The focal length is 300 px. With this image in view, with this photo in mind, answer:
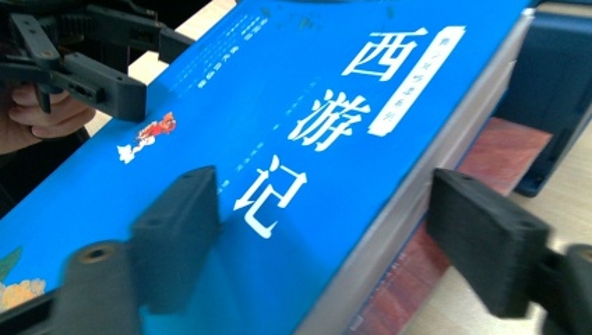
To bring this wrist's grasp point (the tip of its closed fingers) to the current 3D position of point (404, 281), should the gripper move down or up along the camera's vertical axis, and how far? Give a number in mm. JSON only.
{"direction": "down", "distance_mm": 34}

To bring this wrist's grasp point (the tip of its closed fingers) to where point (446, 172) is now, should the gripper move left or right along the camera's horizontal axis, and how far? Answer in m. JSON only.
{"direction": "right", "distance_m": 0.034}

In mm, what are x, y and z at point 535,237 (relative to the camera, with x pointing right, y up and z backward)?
(51, -15, -63)

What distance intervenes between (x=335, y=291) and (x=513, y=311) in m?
0.04

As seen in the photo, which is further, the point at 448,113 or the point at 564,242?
the point at 564,242

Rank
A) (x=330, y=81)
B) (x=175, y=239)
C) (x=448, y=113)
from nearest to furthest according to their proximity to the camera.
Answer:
(x=175, y=239)
(x=448, y=113)
(x=330, y=81)

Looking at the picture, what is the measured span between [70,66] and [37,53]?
1.5cm

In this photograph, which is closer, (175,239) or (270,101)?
(175,239)

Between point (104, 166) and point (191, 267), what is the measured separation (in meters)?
0.11

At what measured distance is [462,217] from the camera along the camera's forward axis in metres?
0.08

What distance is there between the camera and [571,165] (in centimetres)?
17.1

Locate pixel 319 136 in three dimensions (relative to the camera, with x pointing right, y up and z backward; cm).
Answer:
(0.9, 1.1, -11.1)

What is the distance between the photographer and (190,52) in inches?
7.71

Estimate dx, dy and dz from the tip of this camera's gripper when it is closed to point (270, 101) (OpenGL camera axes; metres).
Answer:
(-0.020, 0.036, -0.024)

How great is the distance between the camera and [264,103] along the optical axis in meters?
0.14

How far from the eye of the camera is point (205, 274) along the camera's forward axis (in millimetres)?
79

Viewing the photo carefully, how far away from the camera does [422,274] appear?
0.348 ft

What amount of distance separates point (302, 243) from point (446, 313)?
4.66 inches

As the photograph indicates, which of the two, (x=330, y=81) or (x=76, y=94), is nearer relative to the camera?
(x=330, y=81)

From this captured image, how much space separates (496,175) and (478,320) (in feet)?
0.27

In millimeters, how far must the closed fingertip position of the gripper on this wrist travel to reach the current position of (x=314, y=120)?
25

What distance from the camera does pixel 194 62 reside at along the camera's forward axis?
0.605ft

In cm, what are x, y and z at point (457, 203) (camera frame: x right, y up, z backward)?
(4.3, -1.0, -8.0)

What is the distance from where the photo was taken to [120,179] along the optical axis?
0.441 feet

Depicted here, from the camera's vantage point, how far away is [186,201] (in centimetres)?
6.9

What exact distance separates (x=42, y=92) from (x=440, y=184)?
0.20 m

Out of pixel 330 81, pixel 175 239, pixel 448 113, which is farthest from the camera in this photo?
pixel 330 81
